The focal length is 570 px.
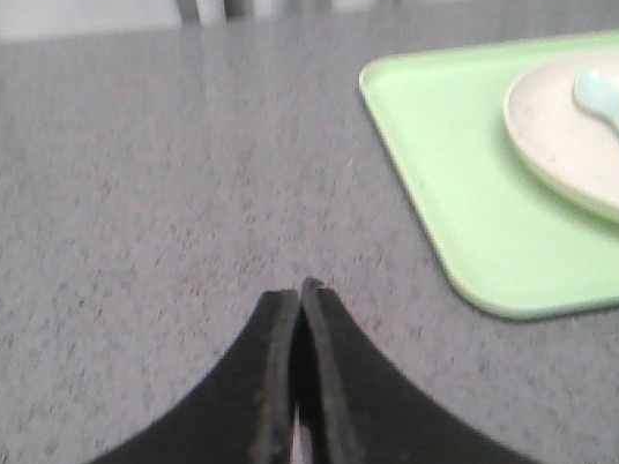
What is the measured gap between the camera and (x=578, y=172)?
386mm

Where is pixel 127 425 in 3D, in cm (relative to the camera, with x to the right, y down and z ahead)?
(-8.2, 8.6, 26.2)

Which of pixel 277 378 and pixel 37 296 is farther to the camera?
pixel 37 296

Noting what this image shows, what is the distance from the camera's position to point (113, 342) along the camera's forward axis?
0.967 feet

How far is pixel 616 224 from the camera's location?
1.151 feet

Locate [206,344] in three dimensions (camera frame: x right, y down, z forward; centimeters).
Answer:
(-5.3, 5.7, 29.3)

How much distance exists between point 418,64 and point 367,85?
2.20 inches

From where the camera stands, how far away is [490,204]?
36.6 cm

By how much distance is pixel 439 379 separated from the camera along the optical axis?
0.912 ft

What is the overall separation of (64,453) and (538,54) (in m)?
0.480

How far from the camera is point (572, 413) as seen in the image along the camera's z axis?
265mm

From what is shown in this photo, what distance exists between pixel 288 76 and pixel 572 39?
0.848 feet

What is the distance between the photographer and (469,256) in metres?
0.333

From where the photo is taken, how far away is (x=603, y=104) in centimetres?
42.6

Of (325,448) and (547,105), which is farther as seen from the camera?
(547,105)

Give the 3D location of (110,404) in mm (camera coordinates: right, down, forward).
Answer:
(-92, 80, 269)

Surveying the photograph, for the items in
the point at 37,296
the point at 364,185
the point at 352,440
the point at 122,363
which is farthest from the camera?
the point at 364,185

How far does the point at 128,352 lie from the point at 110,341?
0.013 meters

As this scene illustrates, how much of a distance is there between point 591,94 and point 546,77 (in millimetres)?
35

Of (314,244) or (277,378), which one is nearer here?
(277,378)

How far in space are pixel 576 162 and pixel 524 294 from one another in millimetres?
136

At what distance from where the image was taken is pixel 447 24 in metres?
0.568

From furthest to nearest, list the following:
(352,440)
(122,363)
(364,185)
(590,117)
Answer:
(590,117) > (364,185) > (122,363) > (352,440)
